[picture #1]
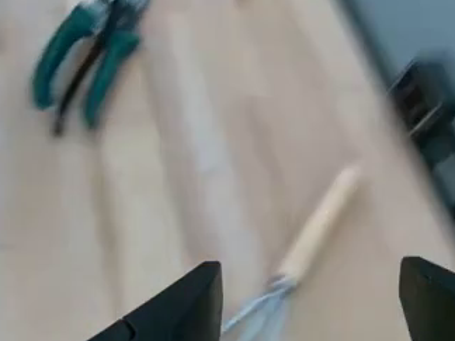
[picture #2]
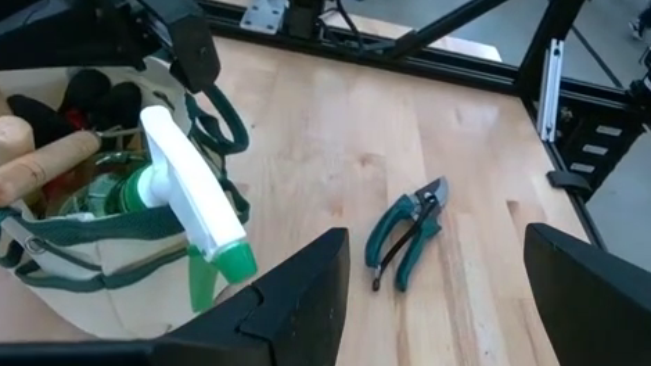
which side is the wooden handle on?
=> Left
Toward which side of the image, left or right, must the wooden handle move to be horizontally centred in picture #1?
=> Left
